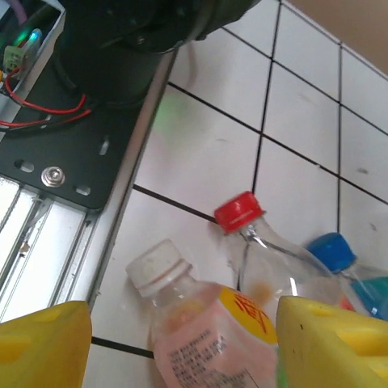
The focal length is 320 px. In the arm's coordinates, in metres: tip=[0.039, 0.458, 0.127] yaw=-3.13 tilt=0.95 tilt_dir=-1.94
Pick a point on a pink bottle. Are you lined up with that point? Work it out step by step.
Pink bottle: at (199, 348)
Spot straight below the gripper: (94, 323)
Gap right in the image: about 0.035 m
Gap up in the image: about -0.011 m
Image right, in the arm's axes = (cos(yaw), sin(yaw)) = (cos(-3.13), sin(-3.13)) = (-1.000, -0.012)
Image up, in the arm's axes = (-sin(yaw), cos(yaw)) = (0.012, -1.000)
Move = gap right * image right + gap up * image up = 0.035 * (-1.000, -0.012) + (-0.011) * (0.012, -1.000) = (-0.035, 0.011) m
Target = tip + move = (0.039, 0.458) + (-0.035, 0.011) = (0.004, 0.469) m
Length of the move = sqrt((-0.035)^2 + 0.011^2) = 0.037 m
Lined up (within 0.02 m)? 0.037 >= 0.02, so no
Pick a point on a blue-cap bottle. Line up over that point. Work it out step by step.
Blue-cap bottle: at (357, 271)
Spot straight below the gripper: (94, 323)
Gap right in the image: about 0.238 m
Gap up in the image: about 0.043 m
Image right, in the arm's axes = (cos(yaw), sin(yaw)) = (cos(-3.13), sin(-3.13)) = (-1.000, -0.012)
Image up, in the arm's axes = (-sin(yaw), cos(yaw)) = (0.012, -1.000)
Move = gap right * image right + gap up * image up = 0.238 * (-1.000, -0.012) + 0.043 * (0.012, -1.000) = (-0.237, -0.046) m
Target = tip + move = (0.039, 0.458) + (-0.237, -0.046) = (-0.198, 0.412) m
Length of the move = sqrt((-0.237)^2 + (-0.046)^2) = 0.241 m
Already lined up (within 0.02 m)? 0.241 >= 0.02, so no
